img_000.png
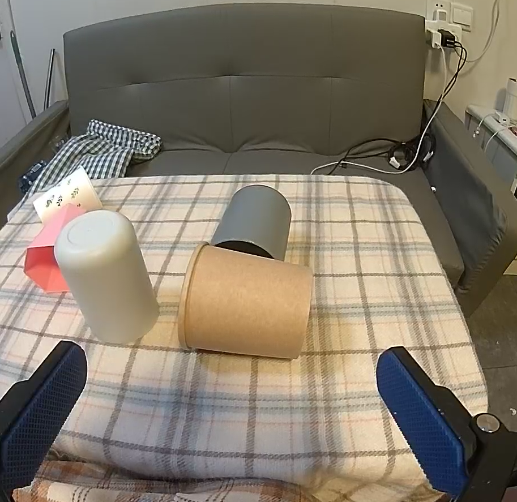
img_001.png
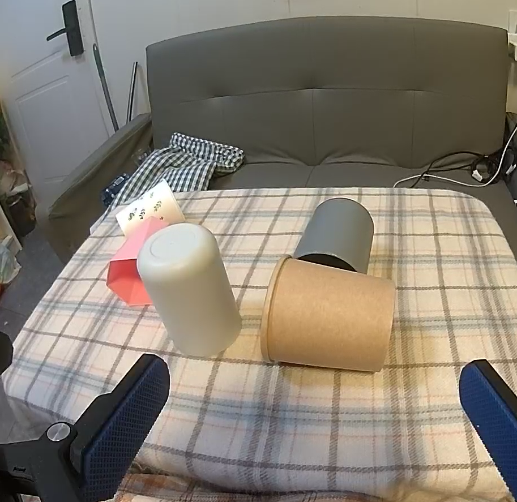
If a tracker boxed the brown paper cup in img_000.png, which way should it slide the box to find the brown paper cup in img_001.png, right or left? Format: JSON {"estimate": "right"}
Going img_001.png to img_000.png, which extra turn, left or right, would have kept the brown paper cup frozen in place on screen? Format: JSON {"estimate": "left"}
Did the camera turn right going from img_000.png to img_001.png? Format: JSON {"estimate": "no"}
